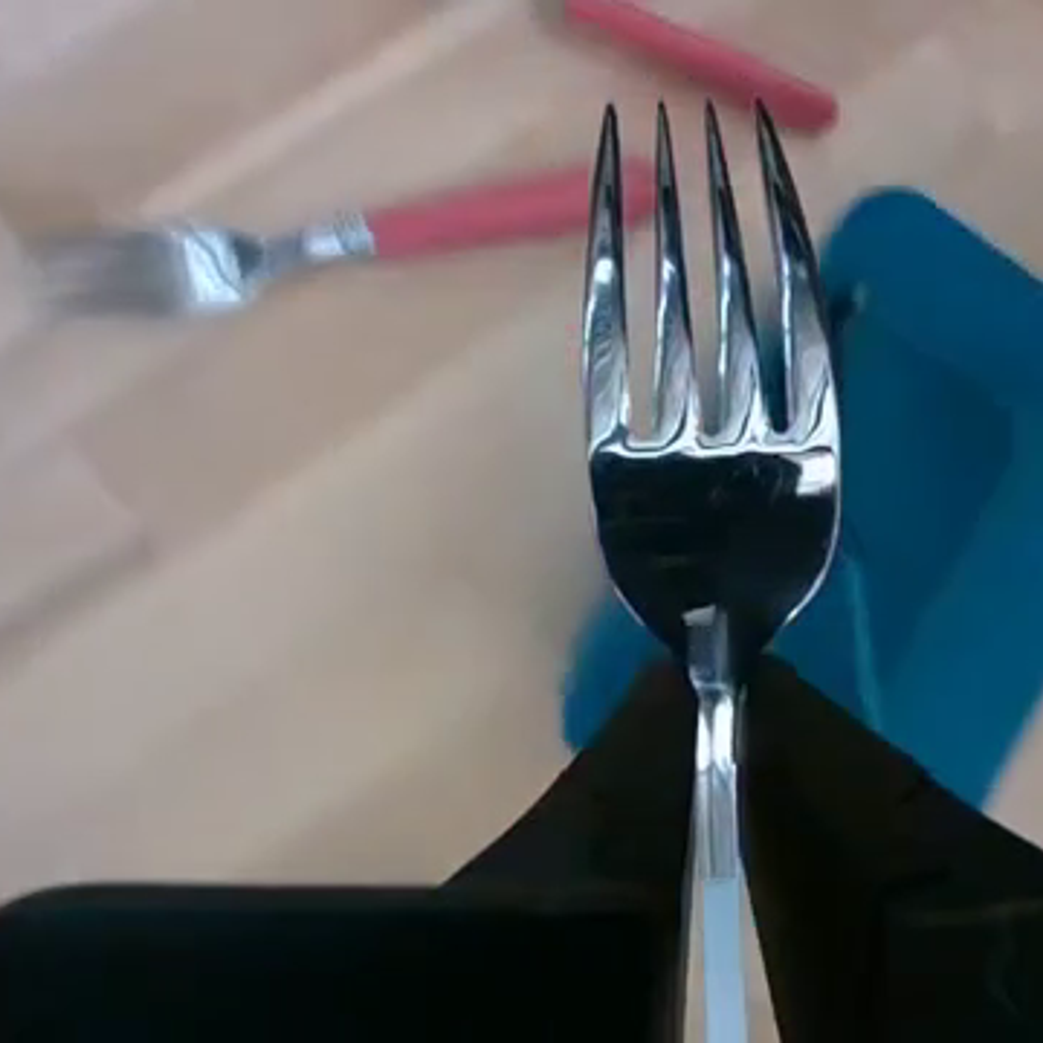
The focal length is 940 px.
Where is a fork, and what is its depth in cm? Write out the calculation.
Position in the image: (711, 476)
Edges: (613, 578), (826, 565)
Size in pixels = √((826 - 613)² + (578 - 565)²) = 213 px
Real size ≈ 2.3 cm
Depth = focal length · real size / size in pixels = 940 · 2.3 / 213 = 10.2 cm
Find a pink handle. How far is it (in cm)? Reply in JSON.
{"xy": [737, 73], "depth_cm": 30.6}
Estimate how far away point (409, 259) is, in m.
0.302
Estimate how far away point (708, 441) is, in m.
0.099
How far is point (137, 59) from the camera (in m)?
0.284
